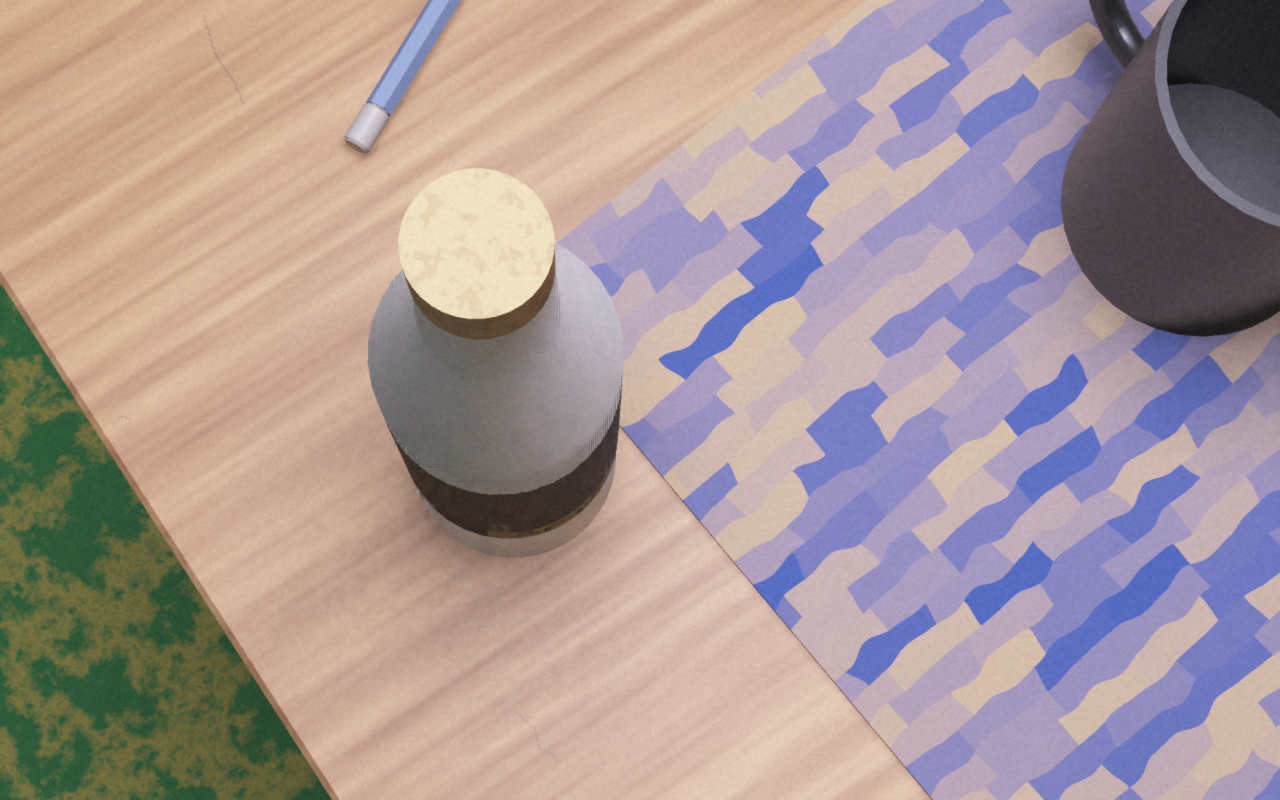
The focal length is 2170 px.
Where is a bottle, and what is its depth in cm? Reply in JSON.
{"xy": [498, 367], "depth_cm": 45.5}
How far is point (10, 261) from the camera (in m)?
0.65
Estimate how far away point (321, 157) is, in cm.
66.1
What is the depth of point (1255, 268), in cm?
58.0
